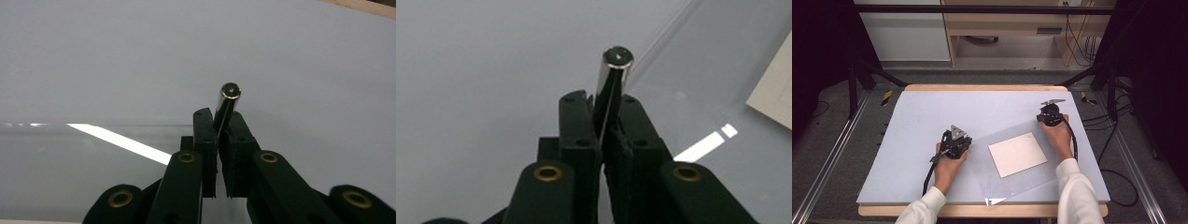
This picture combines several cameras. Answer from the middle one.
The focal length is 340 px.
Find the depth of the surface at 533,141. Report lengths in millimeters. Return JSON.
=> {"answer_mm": 135}
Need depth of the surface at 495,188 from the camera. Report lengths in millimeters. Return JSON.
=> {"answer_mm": 123}
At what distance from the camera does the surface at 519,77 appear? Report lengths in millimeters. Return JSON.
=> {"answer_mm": 152}
